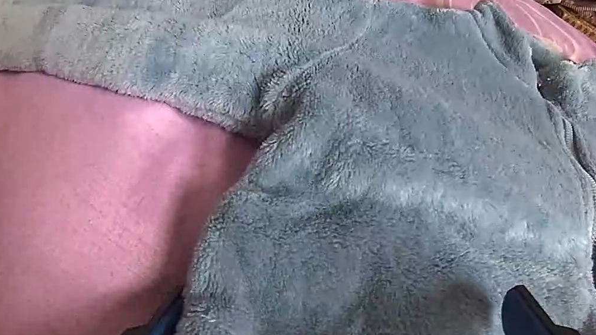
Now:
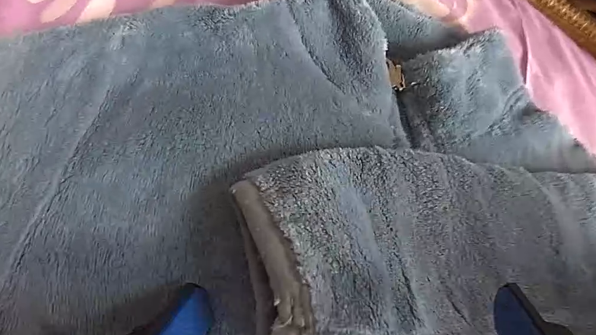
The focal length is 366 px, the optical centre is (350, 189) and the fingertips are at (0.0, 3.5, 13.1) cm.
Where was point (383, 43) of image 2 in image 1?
[529, 49]
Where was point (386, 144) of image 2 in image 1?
[540, 102]
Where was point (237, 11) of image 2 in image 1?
[444, 11]
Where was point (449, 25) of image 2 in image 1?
[565, 57]
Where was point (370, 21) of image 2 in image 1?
[521, 35]
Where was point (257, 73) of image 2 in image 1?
[459, 47]
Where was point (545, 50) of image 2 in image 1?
out of view
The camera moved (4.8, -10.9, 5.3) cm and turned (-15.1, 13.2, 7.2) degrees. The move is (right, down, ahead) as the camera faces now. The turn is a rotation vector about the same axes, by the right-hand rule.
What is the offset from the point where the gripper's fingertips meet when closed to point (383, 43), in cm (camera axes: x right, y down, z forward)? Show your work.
Same point in image 1: (529, 49)
Lens distortion: too large to triangulate
Depth by eye ≈ 17.6 cm
Right of the camera ≈ 1.6 cm
Down from the camera ≈ -7.4 cm
Offset = (right, down, depth) - fingertips = (1.6, -7.4, 17.6) - (0.0, 3.5, 13.1) = (1.6, -10.9, 4.5) cm
Would the fingertips close on that exact spot? no
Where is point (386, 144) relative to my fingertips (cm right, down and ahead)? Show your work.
Same point in image 1: (540, 102)
Lens distortion: too large to triangulate
Depth by eye ≈ 16.3 cm
Right of the camera = (x - centre x) * depth / focal length = (386 - 350) * 16.3 / 366 = 1.6 cm
Down from the camera = (y - centre y) * depth / focal length = (144 - 189) * 16.3 / 366 = -2.0 cm
Offset = (right, down, depth) - fingertips = (1.6, -2.0, 16.3) - (0.0, 3.5, 13.1) = (1.6, -5.5, 3.2) cm
Would the fingertips close on that exact spot? no
